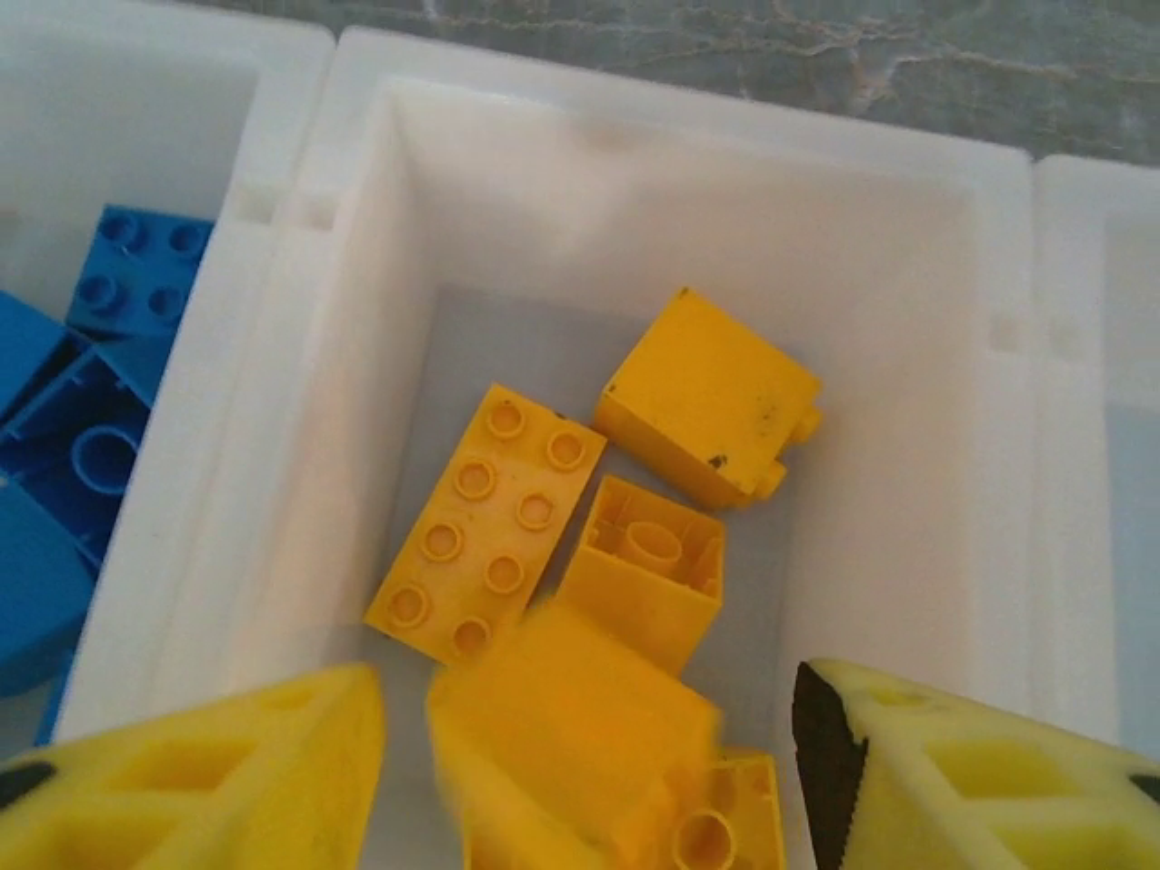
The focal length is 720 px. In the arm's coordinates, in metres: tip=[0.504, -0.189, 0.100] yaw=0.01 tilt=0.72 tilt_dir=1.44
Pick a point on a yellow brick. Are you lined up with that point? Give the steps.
Yellow brick: pixel (646, 570)
Where the gripper would land, going straight down: (563, 685)
Offset right in the picture ~ 0.017 m
Offset up in the picture ~ 0.020 m
Picture right, in the arm's axes = (cos(yaw), sin(yaw)) = (cos(0.01), sin(0.01)) = (1.000, 0.010)
Picture up, in the arm's axes = (-sin(yaw), cos(yaw)) = (-0.010, 1.000)
Move = offset right * picture right + offset up * picture up = 0.017 * (1.000, 0.010) + 0.020 * (-0.010, 1.000) = (0.017, 0.020) m
New position = tip + move = (0.504, -0.189) + (0.017, 0.020) = (0.521, -0.169) m
Length of the move = sqrt(0.017**2 + 0.020**2) = 0.026 m
Lined up (within 0.02 m)? 0.026 >= 0.02, so no
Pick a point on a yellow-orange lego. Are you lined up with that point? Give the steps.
Yellow-orange lego: pixel (461, 580)
Where the gripper would land, going straight down: (563, 685)
Offset right in the picture ~ -0.020 m
Offset up in the picture ~ 0.019 m
Picture right, in the arm's axes = (cos(yaw), sin(yaw)) = (cos(0.01), sin(0.01)) = (1.000, 0.010)
Picture up, in the arm's axes = (-sin(yaw), cos(yaw)) = (-0.010, 1.000)
Move = offset right * picture right + offset up * picture up = -0.020 * (1.000, 0.010) + 0.019 * (-0.010, 1.000) = (-0.020, 0.019) m
New position = tip + move = (0.504, -0.189) + (-0.020, 0.019) = (0.484, -0.170) m
Length of the move = sqrt((-0.020)**2 + 0.019**2) = 0.028 m
Lined up (within 0.02 m)? 0.028 >= 0.02, so no
